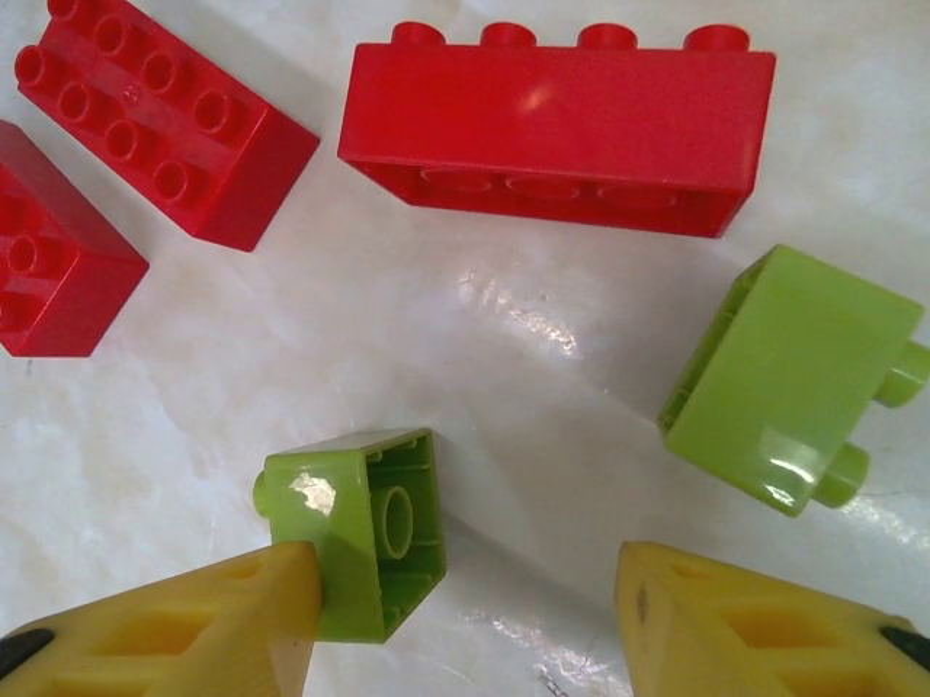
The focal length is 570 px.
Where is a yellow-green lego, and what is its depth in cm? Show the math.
Pixel: (808, 341)
Edge pixels: (742, 489), (860, 279)
Apparent size = √((860 - 742)² + (489 - 279)²) = 241 px
Physical size ≈ 3.1 cm
Distance from the camera = focal length · physical size / apparent size = 570 · 3.1 / 241 = 7.3 cm
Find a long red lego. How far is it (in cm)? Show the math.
Pixel: (602, 131)
Edge pixels: (349, 91), (761, 136)
Apparent size = √((761 - 349)² + (136 - 91)²) = 414 px
Physical size ≈ 6.3 cm
Distance from the camera = focal length · physical size / apparent size = 570 · 6.3 / 414 = 8.7 cm
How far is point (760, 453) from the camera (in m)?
0.07
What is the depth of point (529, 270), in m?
0.12
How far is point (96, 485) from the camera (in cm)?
14.8
